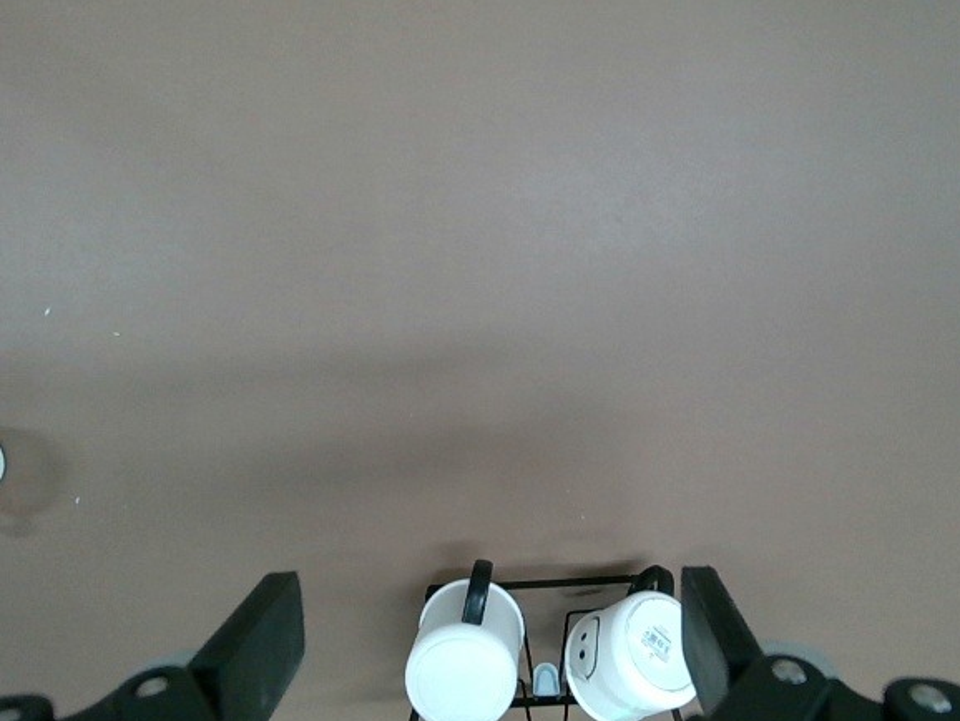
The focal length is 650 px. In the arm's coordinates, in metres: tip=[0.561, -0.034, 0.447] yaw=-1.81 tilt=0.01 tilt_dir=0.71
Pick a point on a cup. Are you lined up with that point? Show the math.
Cup: at (462, 660)
Where the gripper would land: (524, 358)
Gap right in the image ≈ -0.047 m
Gap up in the image ≈ -0.207 m
Image right, in the arm's axes = (cos(yaw), sin(yaw)) = (cos(-1.81), sin(-1.81)) = (-0.237, -0.972)
Image up, in the arm's axes = (-sin(yaw), cos(yaw)) = (0.972, -0.237)
Move = gap right × image right + gap up × image up = -0.047 × (-0.237, -0.972) + (-0.207) × (0.972, -0.237) = (-0.190, 0.095) m
New position = tip + move = (0.561, -0.034) + (-0.190, 0.095) = (0.371, 0.061) m
Distance to move = √((-0.190)² + 0.095²) = 0.212 m
Lined up (within 0.02 m)? 0.212 ≥ 0.02, so no
